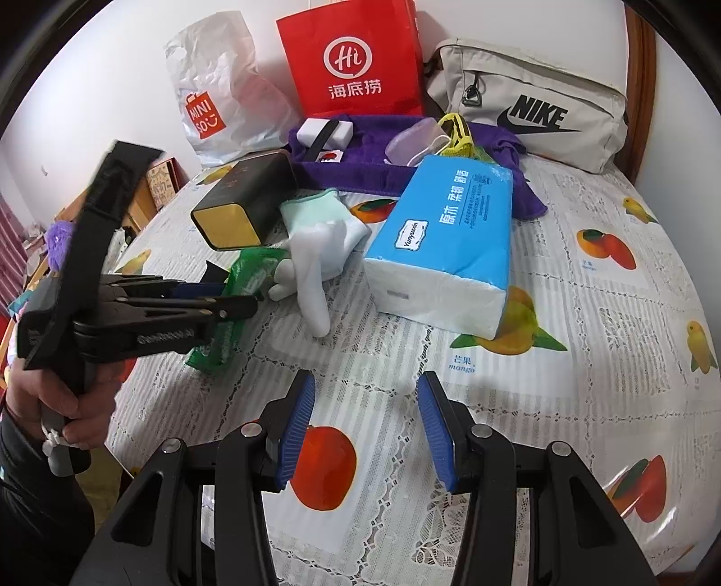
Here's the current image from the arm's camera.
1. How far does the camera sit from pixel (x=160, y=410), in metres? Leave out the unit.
0.177
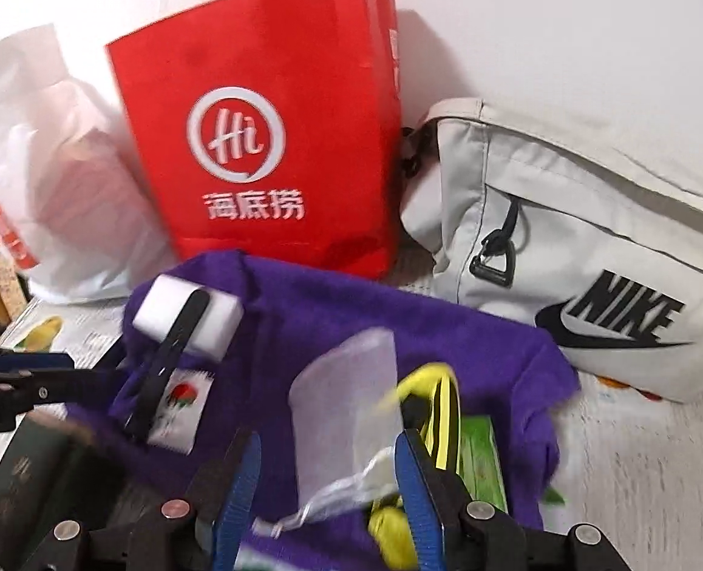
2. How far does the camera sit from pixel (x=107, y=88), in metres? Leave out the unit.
0.364
